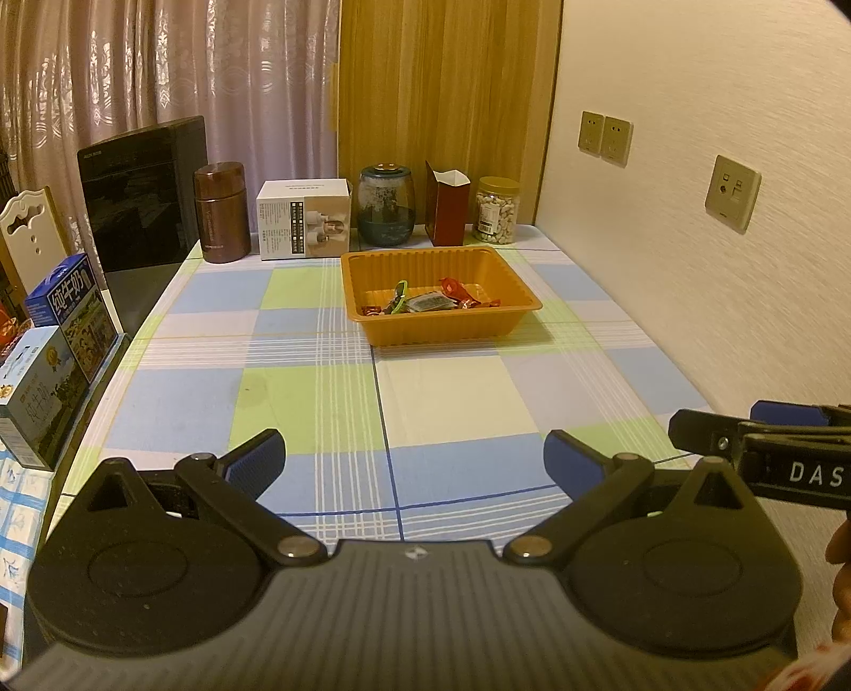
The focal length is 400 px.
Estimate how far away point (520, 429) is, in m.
0.442
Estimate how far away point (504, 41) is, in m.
0.705
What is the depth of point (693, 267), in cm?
49.6
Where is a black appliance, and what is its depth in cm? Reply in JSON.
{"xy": [137, 176], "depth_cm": 77.5}
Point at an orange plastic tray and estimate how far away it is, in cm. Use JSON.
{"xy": [370, 274], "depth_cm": 67.2}
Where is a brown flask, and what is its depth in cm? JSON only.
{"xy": [219, 183], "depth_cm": 66.0}
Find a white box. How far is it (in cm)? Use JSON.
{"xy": [302, 217], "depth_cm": 72.4}
